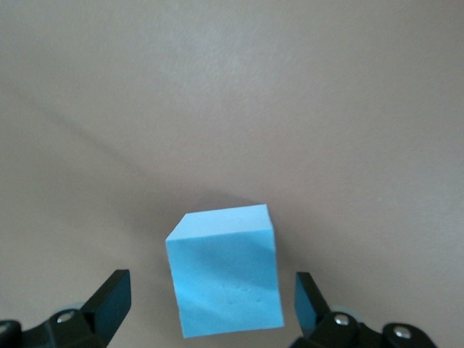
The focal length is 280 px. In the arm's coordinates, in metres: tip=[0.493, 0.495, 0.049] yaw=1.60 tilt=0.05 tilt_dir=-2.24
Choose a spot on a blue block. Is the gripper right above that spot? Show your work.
Blue block: at (226, 270)
Where the gripper would land: (215, 277)
Offset right in the picture ≈ 0.007 m
Offset up in the picture ≈ 0.008 m
Picture right, in the arm's axes = (cos(yaw), sin(yaw)) = (cos(1.60), sin(1.60)) = (-0.029, 1.000)
Picture up, in the arm's axes = (-sin(yaw), cos(yaw)) = (-1.000, -0.029)
Move = offset right · picture right + offset up · picture up = 0.007 · (-0.029, 1.000) + 0.008 · (-1.000, -0.029) = (-0.008, 0.007) m
New position = tip + move = (0.493, 0.495) + (-0.008, 0.007) = (0.485, 0.502) m
Distance to move = √((-0.008)² + 0.007²) = 0.011 m
Lined up (within 0.02 m)? 0.011 < 0.02, so yes
